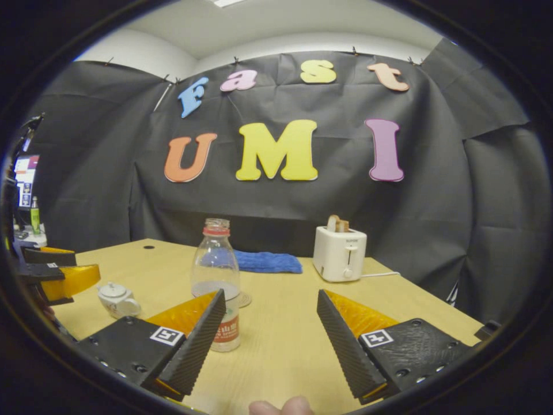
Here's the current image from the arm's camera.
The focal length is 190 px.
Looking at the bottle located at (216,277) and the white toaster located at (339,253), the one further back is the white toaster.
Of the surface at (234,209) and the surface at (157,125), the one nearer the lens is the surface at (234,209).
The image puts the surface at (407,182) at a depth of 58.7 centimeters.
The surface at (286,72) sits 83.0 centimeters from the camera.
